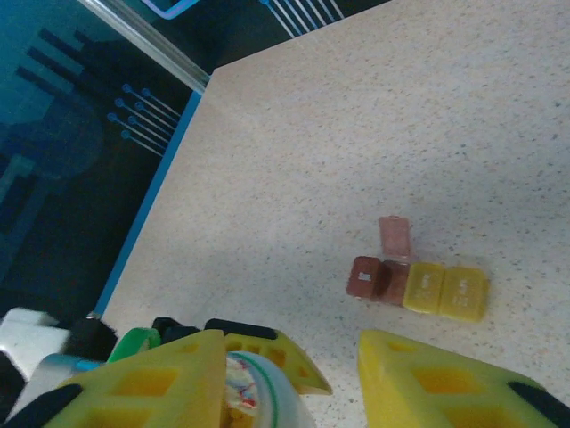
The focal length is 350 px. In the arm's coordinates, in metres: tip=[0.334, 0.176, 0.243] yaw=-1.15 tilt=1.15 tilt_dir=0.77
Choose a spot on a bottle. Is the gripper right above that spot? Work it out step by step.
Bottle: at (260, 397)
Going straight down, the gripper lands at: (493, 403)
Error right in the image ≈ -0.025 m
Error up in the image ≈ -0.009 m
Image right, in the arm's axes = (cos(yaw), sin(yaw)) = (cos(-1.15), sin(-1.15)) = (0.408, -0.913)
Image up, in the arm's axes = (-sin(yaw), cos(yaw)) = (0.913, 0.408)
Move = error right * image right + error up * image up = -0.025 * (0.408, -0.913) + (-0.009) * (0.913, 0.408) = (-0.018, 0.019) m
Target = tip + move = (0.334, 0.176) + (-0.018, 0.019) = (0.316, 0.195) m
Length of the move = sqrt((-0.018)^2 + 0.019^2) = 0.026 m
Lined up (within 0.02 m)? 0.026 >= 0.02, so no
